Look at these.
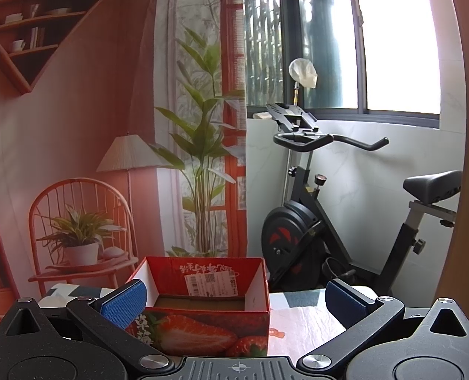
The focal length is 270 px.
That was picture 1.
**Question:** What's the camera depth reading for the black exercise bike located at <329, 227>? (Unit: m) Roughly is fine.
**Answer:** About 1.15m.

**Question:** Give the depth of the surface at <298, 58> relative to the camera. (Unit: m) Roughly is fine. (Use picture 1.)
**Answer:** 1.71m.

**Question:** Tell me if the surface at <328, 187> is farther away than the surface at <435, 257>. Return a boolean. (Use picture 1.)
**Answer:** True

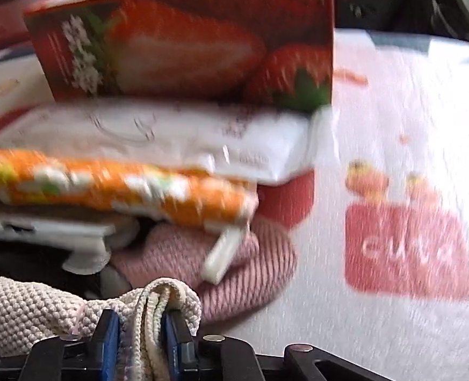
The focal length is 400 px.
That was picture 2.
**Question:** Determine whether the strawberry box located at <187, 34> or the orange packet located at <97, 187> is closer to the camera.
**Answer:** The orange packet is the nearer one.

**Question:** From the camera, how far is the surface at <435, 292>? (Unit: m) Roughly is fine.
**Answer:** 0.23m or so.

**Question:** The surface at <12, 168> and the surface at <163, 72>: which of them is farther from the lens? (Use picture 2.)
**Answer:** The surface at <163, 72> is farther.

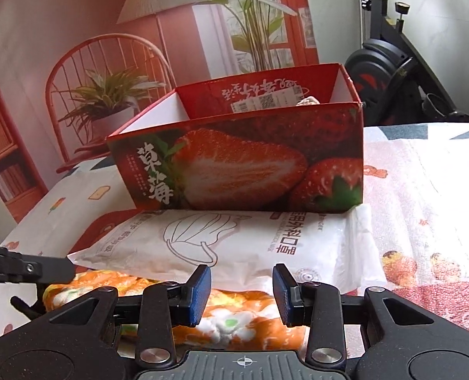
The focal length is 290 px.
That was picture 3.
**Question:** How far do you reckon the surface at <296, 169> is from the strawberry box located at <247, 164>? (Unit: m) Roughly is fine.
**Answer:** 0.05m or so.

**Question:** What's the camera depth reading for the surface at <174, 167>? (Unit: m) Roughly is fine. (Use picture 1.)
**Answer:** It's 1.04m away.

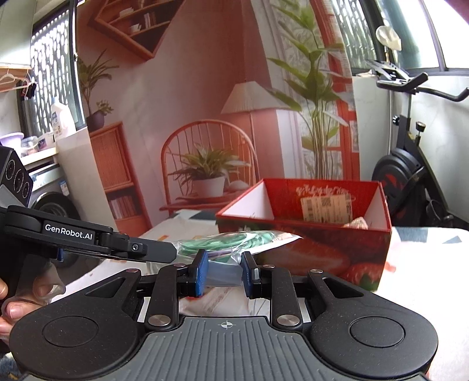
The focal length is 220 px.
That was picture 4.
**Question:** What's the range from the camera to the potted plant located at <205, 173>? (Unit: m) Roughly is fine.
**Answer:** Its depth is about 0.94m.

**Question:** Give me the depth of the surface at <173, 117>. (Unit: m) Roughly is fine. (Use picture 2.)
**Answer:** About 0.31m.

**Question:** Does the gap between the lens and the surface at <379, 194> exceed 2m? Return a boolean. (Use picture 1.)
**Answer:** False

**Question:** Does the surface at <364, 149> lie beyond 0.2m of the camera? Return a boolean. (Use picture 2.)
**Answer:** True

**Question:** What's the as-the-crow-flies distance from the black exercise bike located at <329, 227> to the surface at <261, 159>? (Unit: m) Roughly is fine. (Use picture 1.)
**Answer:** About 0.63m.

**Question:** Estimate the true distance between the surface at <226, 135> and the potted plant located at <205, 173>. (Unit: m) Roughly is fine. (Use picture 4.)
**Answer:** Straight line: 0.19m.

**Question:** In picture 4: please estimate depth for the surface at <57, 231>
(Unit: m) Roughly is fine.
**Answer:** 0.11m from the camera.

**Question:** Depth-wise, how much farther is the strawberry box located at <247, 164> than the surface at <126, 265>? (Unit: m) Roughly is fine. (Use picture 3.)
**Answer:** That's about 0.07m.

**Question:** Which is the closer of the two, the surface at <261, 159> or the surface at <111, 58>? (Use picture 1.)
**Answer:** The surface at <111, 58> is in front.

